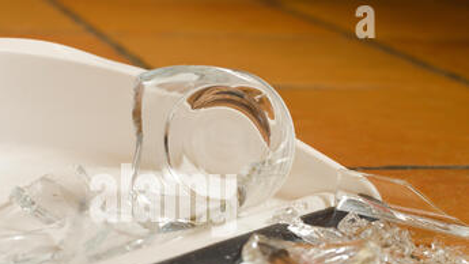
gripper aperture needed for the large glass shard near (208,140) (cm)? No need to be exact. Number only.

8

